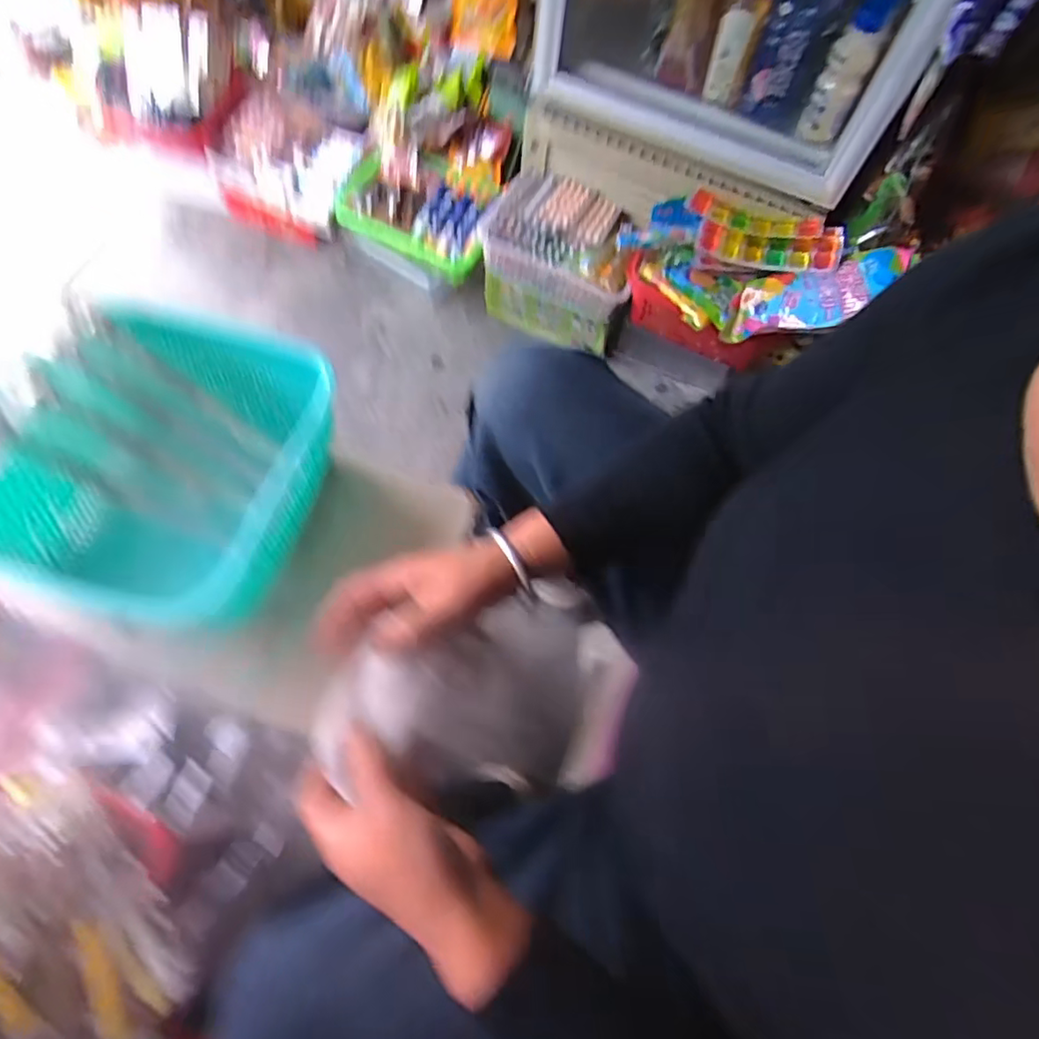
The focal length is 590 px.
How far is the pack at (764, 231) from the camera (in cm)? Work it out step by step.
Opposite edges: (686, 206), (843, 245)
Real size ≈ 24.9 cm
Size in the image = √((843 − 686)² + (245 − 206)²) = 162 px
Depth = focal length × real size ÷ size in the image = 590 × 24.9 ÷ 162 = 90.7 cm
